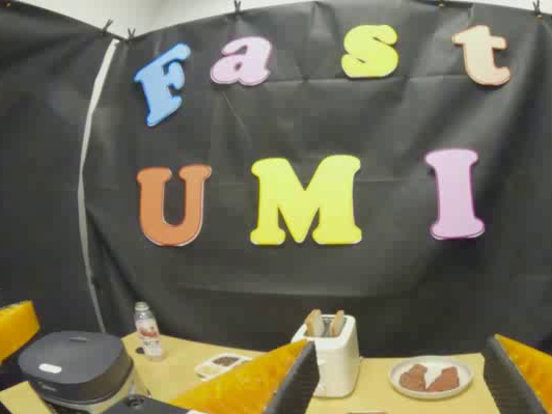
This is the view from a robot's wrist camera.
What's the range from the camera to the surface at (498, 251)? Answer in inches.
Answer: 32.6 in
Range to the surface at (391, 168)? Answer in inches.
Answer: 38.5 in
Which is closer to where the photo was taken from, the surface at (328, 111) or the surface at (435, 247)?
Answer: the surface at (435, 247)
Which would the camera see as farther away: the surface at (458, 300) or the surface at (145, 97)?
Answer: the surface at (145, 97)
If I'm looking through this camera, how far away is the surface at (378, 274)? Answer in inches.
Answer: 37.6 in
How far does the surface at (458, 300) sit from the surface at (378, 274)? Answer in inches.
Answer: 10.6 in
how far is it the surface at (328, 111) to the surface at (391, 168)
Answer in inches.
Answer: 12.2 in
